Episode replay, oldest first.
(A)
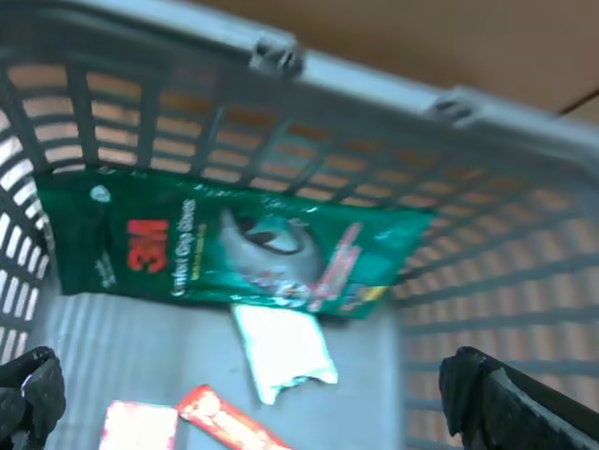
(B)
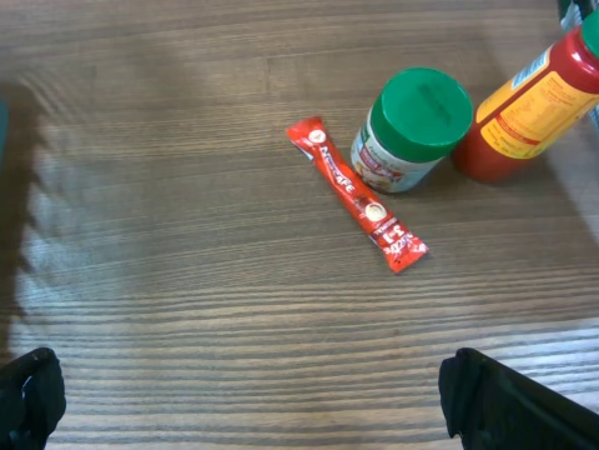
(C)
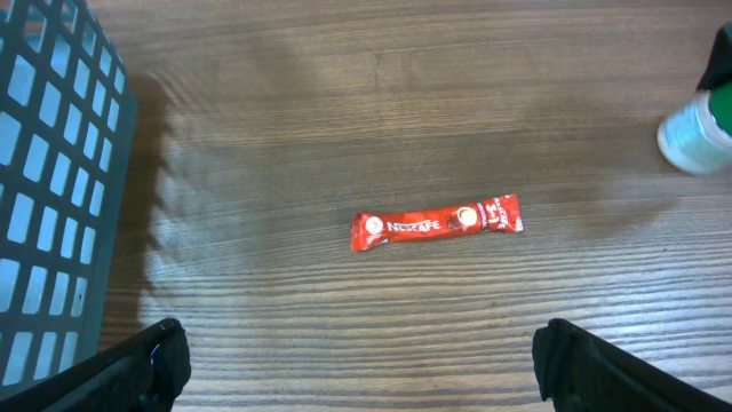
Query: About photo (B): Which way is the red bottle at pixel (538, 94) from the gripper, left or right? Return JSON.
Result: {"answer": "right"}
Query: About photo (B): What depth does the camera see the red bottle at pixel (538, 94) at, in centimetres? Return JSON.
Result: {"answer_cm": 27}
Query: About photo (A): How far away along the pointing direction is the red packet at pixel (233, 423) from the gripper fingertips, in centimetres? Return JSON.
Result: {"answer_cm": 17}
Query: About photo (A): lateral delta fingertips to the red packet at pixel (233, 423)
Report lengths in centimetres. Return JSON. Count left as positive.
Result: {"left_cm": 2}
